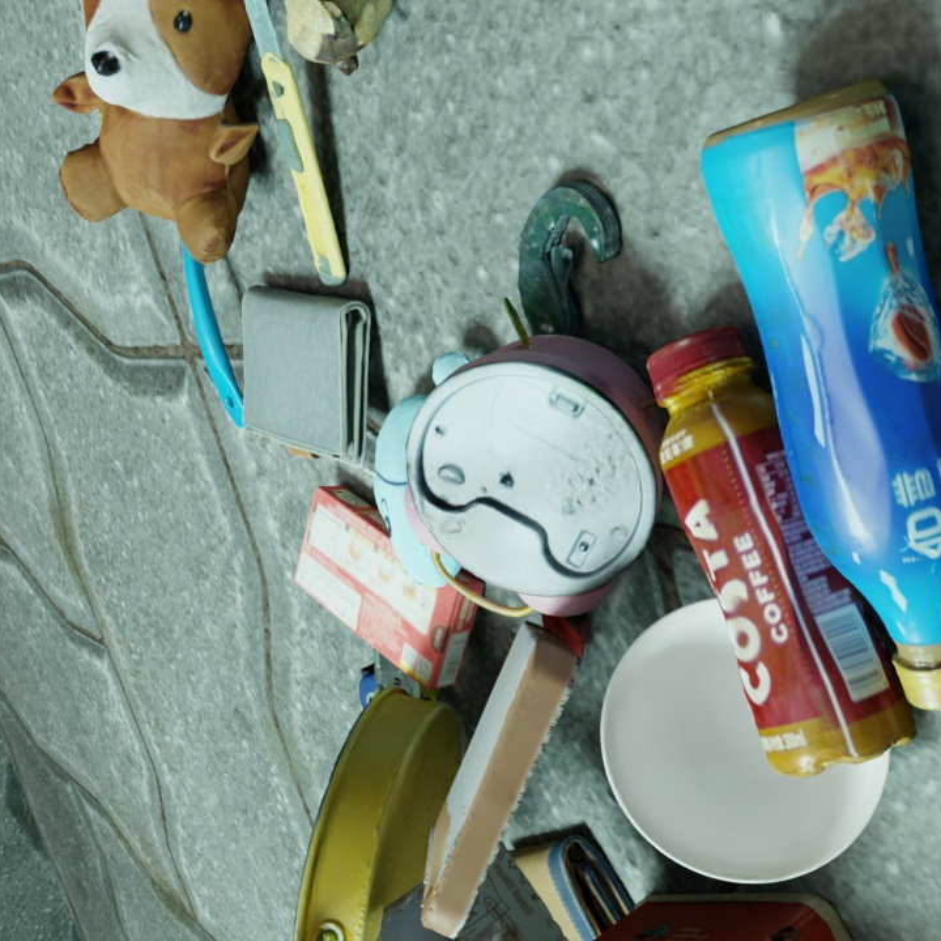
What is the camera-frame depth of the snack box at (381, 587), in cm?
78.8
